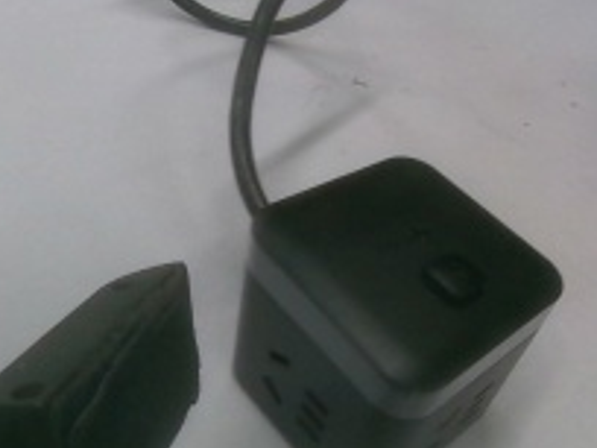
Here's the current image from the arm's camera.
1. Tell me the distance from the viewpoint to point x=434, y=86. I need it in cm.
Point x=434, y=86 lies at roughly 32.3 cm from the camera.
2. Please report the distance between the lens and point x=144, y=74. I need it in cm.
In camera coordinates, point x=144, y=74 has a depth of 28.6 cm.
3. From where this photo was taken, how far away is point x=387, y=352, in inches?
Point x=387, y=352 sits 4.9 in from the camera.
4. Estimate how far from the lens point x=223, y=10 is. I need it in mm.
The depth of point x=223, y=10 is 341 mm.
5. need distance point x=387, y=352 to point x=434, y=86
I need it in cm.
The real-world distance between point x=387, y=352 and point x=434, y=86 is approximately 22.7 cm.
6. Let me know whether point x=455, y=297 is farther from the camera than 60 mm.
yes
